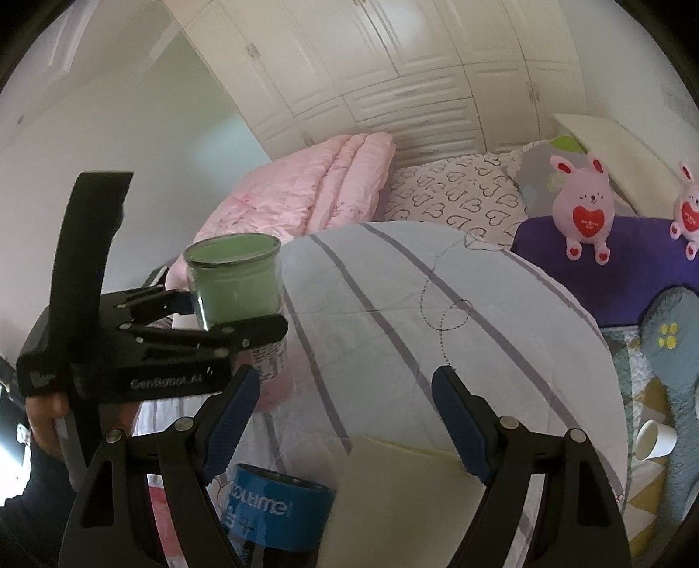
How big is the depth gap between the blue can at pixel (x=271, y=511) and the cream cup at pixel (x=402, y=494)? I need it in millimetres. Leave out the unit.
23
How big is the depth gap between the surface at (x=340, y=132) and the surface at (x=445, y=104)? I need it in millimetres. Leave out the unit.
367
How big is the depth gap between the surface at (x=316, y=358) and the surface at (x=509, y=399)? I need it in millimetres. Leave out the unit.
91
How big is the depth gap between the surface at (x=282, y=81) and the surface at (x=443, y=321)? I need it in millimetres. Leave out the unit.
1143
What's the camera's distance to the surface at (x=492, y=142)? I need it in millimetres. Leave out the unit.
1300
